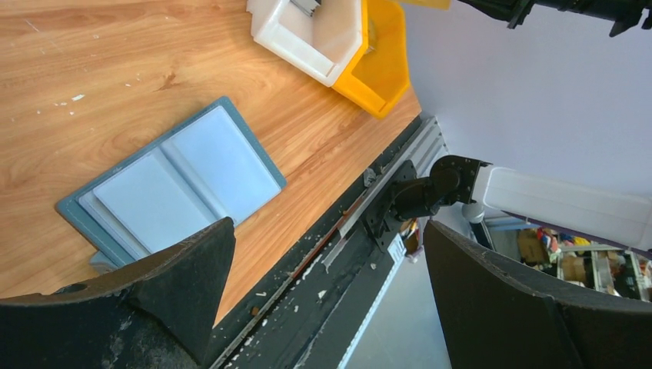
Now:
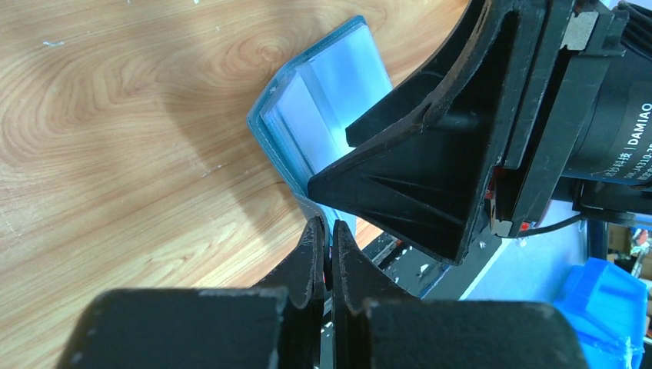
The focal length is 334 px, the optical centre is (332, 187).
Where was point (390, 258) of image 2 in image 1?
[286, 290]
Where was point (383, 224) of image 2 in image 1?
moved
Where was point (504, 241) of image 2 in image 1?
[396, 259]
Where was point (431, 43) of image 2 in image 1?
[282, 115]
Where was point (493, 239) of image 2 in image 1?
[384, 258]
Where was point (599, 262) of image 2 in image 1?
hidden
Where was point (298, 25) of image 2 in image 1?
[162, 118]
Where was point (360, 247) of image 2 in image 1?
[253, 283]
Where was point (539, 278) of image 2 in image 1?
hidden
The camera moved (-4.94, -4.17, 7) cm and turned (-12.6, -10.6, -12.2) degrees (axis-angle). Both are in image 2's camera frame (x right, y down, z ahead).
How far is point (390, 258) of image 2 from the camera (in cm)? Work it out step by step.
Match in image 1: (286, 290)
Lens distortion: small
Corrected for the turn = (286, 290) rotated by (12.6, 10.6, 12.2) degrees = (336, 208)
Shift in x = 336 − 390 = -54 px
Pixels from centre = 336 − 332 = 4 px
Depth = (focal length × move right − pixels from centre × move ahead) ÷ shift = (334 × (-4.94) − 4 × 7) ÷ (-54) = (-1649.96 − 28) ÷ (-54) = -1677.96 ÷ (-54) = 31.1 cm
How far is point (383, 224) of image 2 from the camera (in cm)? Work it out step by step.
Match in image 1: it moved, so can't triangulate
Estimated depth ≈ 15.4 cm
